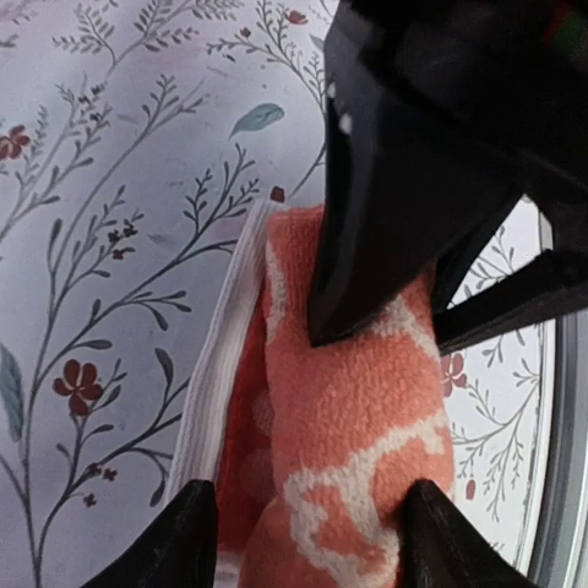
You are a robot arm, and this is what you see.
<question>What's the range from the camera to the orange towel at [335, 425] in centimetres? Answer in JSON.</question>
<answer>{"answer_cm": 8.9}</answer>
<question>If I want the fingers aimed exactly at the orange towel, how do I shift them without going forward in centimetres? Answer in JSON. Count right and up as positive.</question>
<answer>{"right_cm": 0.5, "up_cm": 2.1}</answer>
